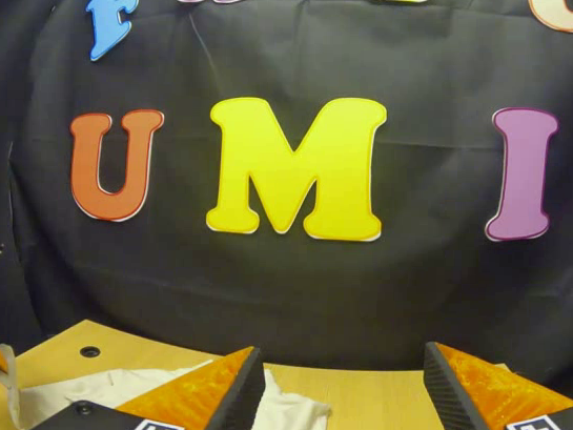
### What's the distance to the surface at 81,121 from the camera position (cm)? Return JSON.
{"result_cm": 63.8}

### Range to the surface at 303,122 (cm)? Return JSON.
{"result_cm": 57.0}

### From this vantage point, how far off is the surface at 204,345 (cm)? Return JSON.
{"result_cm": 68.9}

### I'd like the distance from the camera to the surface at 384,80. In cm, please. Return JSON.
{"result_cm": 54.6}

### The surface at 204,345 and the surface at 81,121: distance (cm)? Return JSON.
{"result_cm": 62.0}

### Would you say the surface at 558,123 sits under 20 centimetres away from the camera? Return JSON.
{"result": false}

